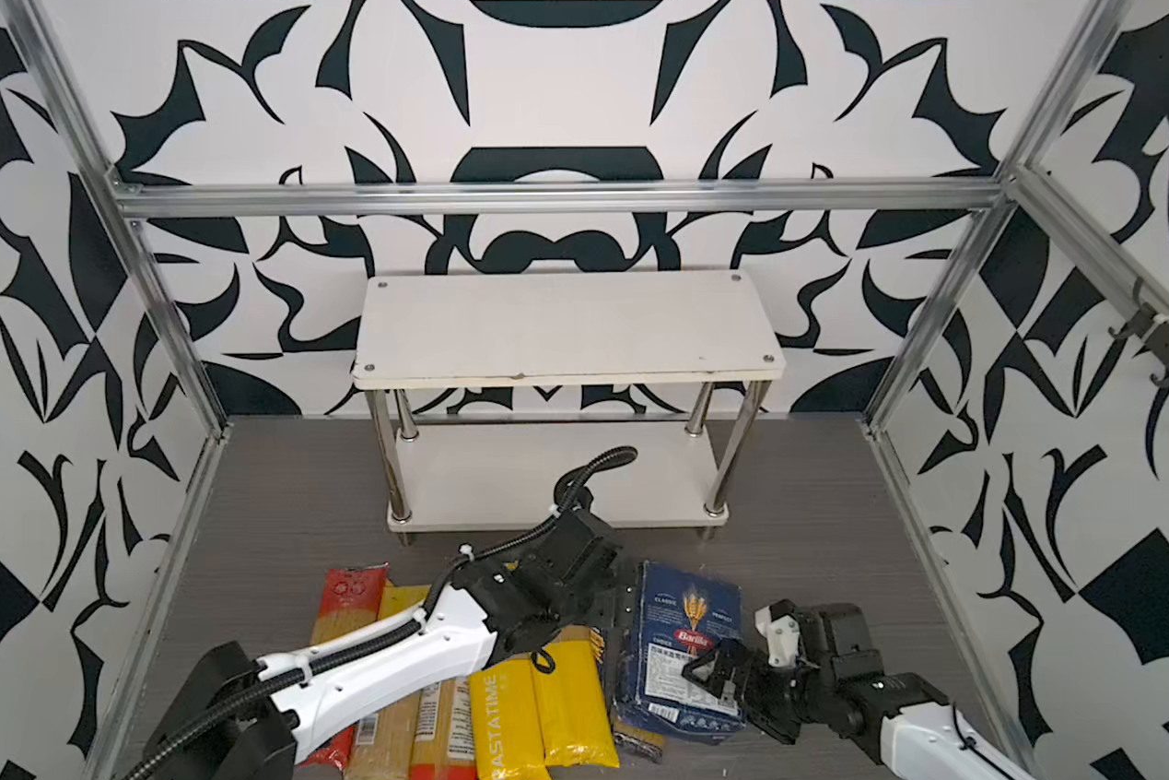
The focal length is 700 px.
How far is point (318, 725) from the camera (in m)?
0.453
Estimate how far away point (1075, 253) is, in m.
0.808
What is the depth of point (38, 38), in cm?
79.2
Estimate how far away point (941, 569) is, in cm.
109.2
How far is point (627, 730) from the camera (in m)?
0.849
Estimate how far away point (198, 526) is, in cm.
112.0
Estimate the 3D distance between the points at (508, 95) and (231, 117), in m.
0.349
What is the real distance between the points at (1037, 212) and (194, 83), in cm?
104.9
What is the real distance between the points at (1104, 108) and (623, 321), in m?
0.603
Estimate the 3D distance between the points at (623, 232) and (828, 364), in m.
0.442
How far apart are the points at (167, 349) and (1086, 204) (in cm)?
127.8
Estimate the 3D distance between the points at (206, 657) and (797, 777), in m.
0.700
